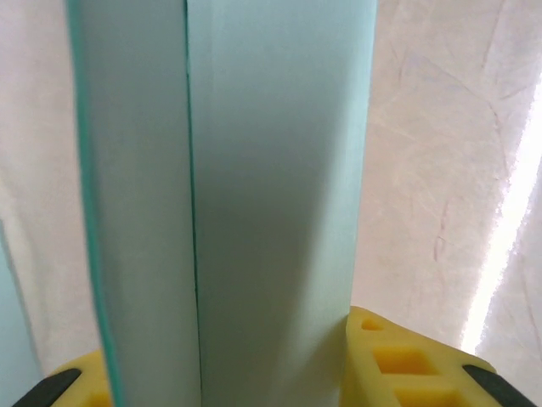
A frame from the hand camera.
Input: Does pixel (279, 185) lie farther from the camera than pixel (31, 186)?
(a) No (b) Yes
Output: (a) No
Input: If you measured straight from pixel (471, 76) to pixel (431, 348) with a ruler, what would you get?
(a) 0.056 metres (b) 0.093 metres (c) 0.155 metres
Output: (c) 0.155 metres
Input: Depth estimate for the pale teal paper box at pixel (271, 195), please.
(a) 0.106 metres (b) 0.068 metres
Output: (b) 0.068 metres
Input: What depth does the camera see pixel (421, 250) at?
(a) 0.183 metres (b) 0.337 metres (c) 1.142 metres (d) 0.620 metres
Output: (a) 0.183 metres
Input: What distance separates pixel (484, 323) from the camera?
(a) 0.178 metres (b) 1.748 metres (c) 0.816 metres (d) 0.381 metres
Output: (a) 0.178 metres
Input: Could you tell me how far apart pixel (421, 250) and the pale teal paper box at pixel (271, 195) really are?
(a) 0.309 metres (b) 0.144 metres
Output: (b) 0.144 metres
